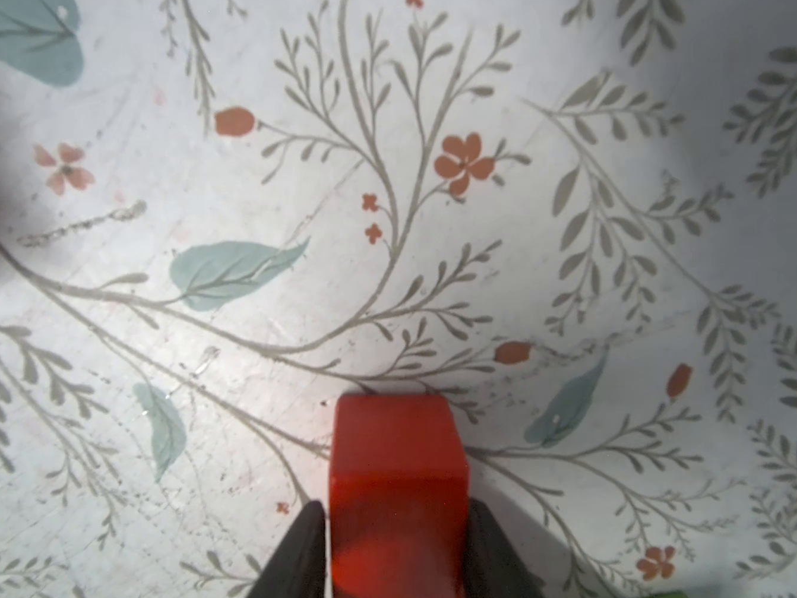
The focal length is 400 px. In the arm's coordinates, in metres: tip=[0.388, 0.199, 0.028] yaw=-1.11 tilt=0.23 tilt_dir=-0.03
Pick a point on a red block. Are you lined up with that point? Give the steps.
Red block: pixel (398, 466)
Where the gripper would land: (400, 525)
Gap right in the image ≈ -0.001 m
Gap up in the image ≈ 0.022 m
Image right, in the arm's axes = (cos(yaw), sin(yaw)) = (cos(-1.11), sin(-1.11)) = (0.445, -0.896)
Image up, in the arm's axes = (-sin(yaw), cos(yaw)) = (0.896, 0.445)
Move = gap right × image right + gap up × image up = -0.001 × (0.445, -0.896) + 0.022 × (0.896, 0.445) = (0.019, 0.011) m
Goal = tip + move = (0.388, 0.199) + (0.019, 0.011) = (0.407, 0.210) m
Length of the move = √(0.019² + 0.011²) = 0.022 m
Lined up (within 0.02 m)? 0.022 ≥ 0.02, so no
